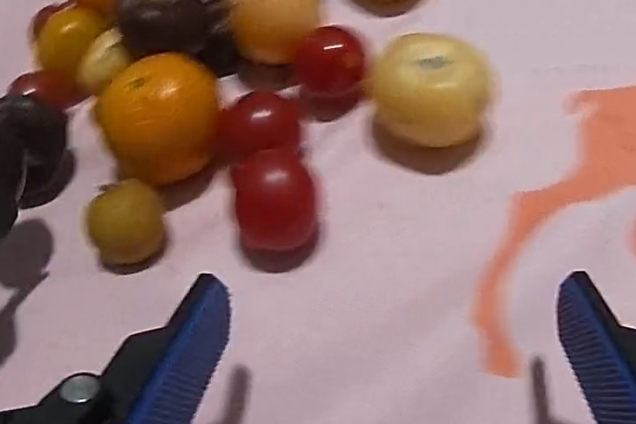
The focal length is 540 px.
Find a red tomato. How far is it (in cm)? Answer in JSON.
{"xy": [273, 190], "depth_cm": 15.4}
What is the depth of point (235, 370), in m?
0.14
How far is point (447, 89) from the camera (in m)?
0.17
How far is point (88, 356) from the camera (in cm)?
13.9
